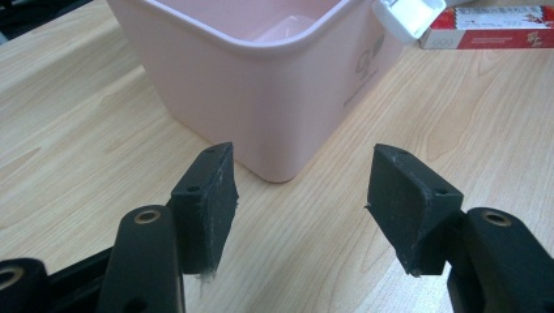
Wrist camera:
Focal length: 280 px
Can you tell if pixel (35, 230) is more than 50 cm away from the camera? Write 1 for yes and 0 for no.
0
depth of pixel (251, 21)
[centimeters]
The depth is 31.6 cm.
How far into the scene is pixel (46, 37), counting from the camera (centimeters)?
Looks like 35.2 cm.
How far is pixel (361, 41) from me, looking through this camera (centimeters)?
That's 16.7 cm.
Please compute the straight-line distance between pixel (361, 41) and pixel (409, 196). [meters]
Roughly 0.120 m in a straight line.
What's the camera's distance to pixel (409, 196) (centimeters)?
Around 7.9 cm.
